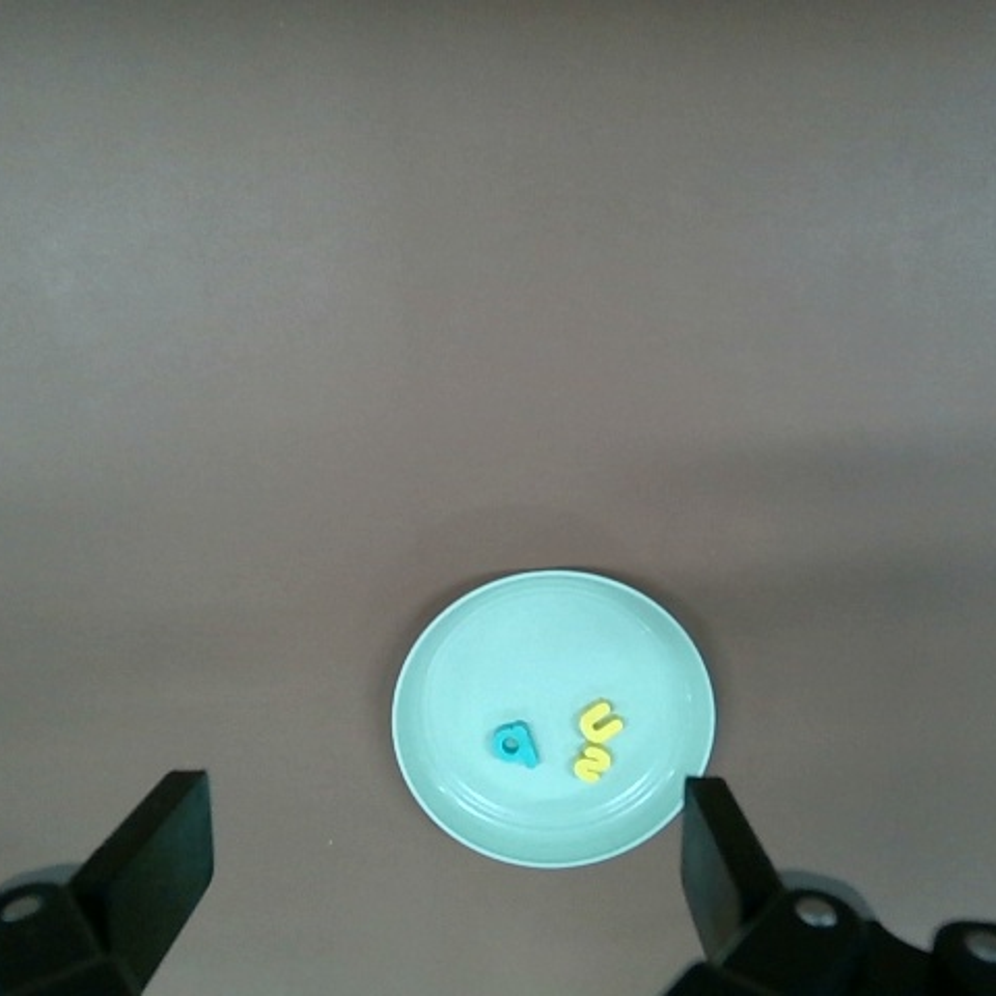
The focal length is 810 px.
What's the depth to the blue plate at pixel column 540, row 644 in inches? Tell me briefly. Approximately 19.8 inches.
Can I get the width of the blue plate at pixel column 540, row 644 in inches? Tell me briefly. It measures about 7.8 inches.
